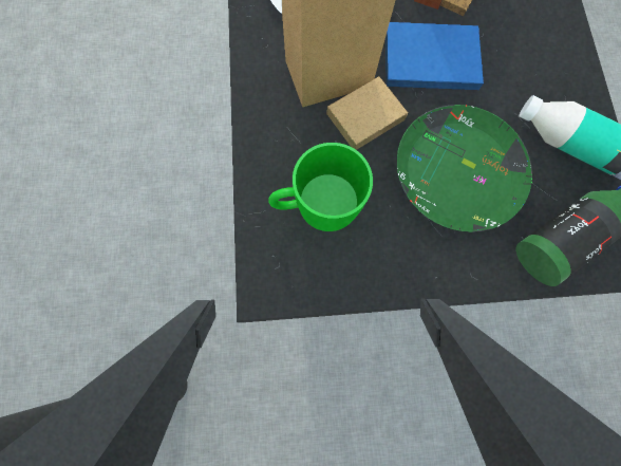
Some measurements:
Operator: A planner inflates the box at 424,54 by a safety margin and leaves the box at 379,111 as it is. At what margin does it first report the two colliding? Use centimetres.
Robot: 0.9 cm
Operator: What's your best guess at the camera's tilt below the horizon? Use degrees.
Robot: 77 deg
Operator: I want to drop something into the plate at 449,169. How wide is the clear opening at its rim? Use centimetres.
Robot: 16.9 cm
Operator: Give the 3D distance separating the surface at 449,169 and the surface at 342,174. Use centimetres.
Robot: 14.1 cm
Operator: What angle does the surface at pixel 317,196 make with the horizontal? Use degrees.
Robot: 0 deg
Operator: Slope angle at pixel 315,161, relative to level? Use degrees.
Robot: 87 deg
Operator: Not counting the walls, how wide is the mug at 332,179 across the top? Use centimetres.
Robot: 8.1 cm
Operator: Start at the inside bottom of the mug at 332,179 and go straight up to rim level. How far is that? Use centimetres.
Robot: 7.9 cm
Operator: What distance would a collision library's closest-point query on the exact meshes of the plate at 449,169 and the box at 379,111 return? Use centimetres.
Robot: 1.4 cm
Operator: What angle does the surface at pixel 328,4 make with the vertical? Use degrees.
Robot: 0 deg
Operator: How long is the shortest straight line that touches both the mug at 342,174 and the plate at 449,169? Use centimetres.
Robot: 5.0 cm
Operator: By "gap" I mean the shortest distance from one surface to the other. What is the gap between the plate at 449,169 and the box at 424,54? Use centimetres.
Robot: 3.7 cm
